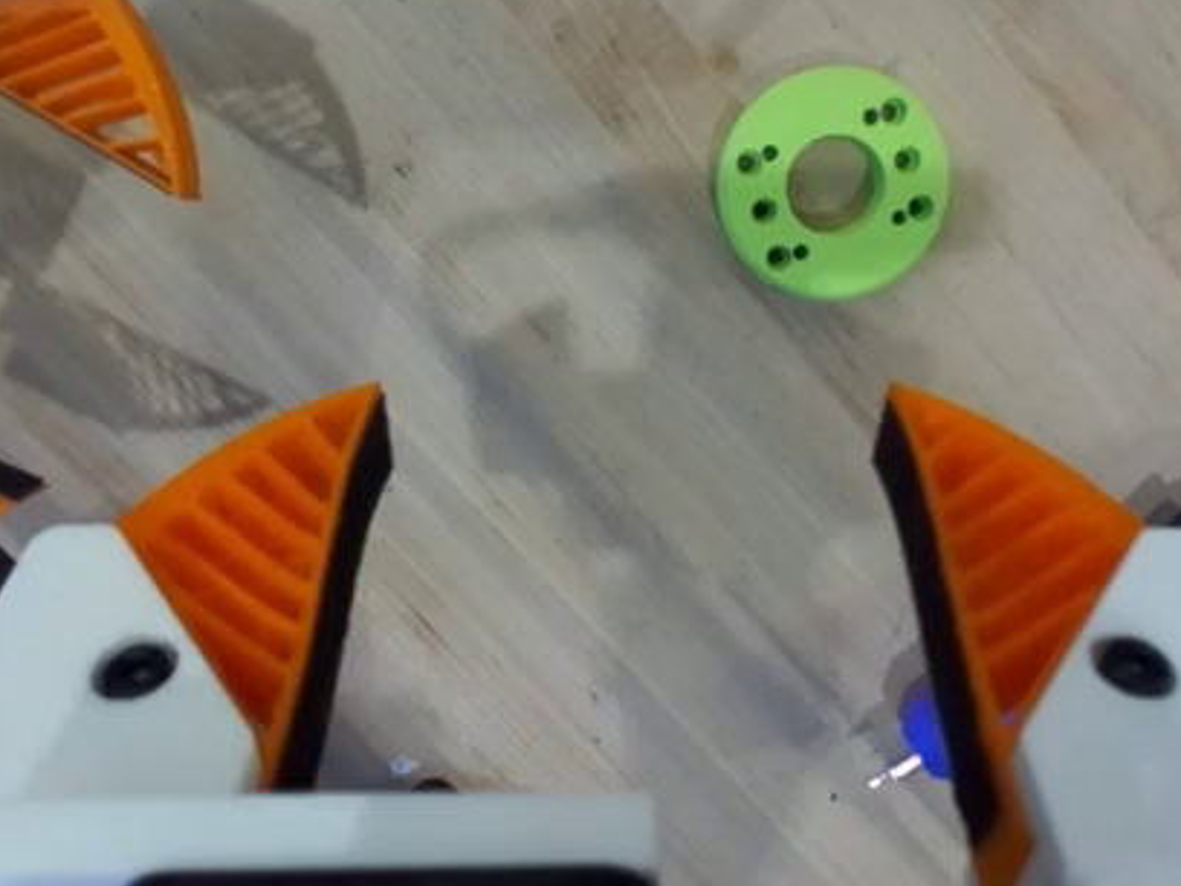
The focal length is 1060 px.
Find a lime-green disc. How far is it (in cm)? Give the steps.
Position in the image: (832, 180)
Opposite edges: (749, 266), (913, 102)
Size in the image = sqrt((913 - 749)^2 + (266 - 102)^2) = 232 px
Actual size ≈ 8.9 cm
Distance from the camera = focal length * actual size / size in the image = 1060 * 8.9 / 232 = 40.7 cm
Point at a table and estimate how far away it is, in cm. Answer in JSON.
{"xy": [626, 586], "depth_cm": 46.7}
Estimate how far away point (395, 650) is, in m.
0.472
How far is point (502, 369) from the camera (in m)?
0.448
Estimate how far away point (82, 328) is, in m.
0.444
